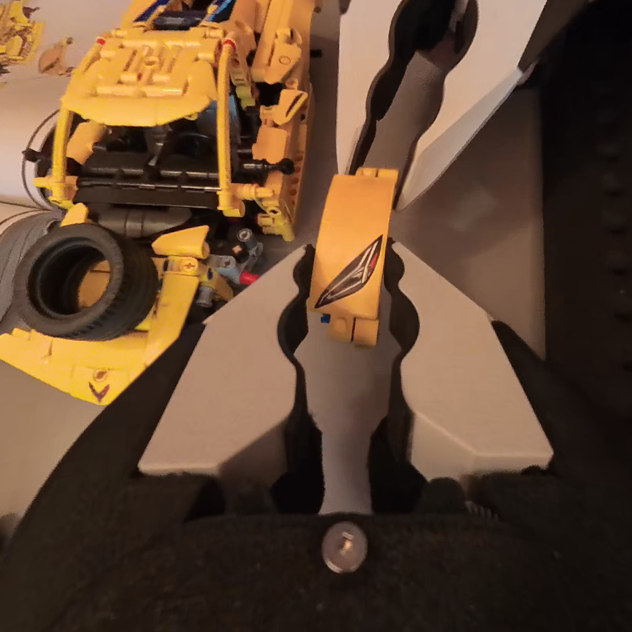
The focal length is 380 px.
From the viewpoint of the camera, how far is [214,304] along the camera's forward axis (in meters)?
0.197

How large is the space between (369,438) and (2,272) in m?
0.205

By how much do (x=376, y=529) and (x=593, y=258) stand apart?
17.0cm

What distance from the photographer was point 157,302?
0.539 feet

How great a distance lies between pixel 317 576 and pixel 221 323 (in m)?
0.060

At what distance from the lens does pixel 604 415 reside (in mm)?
141

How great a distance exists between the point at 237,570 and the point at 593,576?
0.145 feet

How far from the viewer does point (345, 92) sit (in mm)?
139

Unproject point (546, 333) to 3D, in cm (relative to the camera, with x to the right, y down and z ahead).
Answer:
(10.9, 0.8, 17.0)

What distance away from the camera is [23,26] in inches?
12.12

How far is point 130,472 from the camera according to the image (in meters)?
0.068

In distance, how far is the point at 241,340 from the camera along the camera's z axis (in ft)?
0.299

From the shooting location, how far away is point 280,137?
0.608 feet

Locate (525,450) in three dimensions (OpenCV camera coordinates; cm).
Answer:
(3.7, 2.3, 6.5)

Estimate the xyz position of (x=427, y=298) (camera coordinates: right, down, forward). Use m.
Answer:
(0.031, -0.005, 0.100)

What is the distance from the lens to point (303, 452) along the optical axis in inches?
6.82

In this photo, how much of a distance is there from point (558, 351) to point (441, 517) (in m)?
0.140
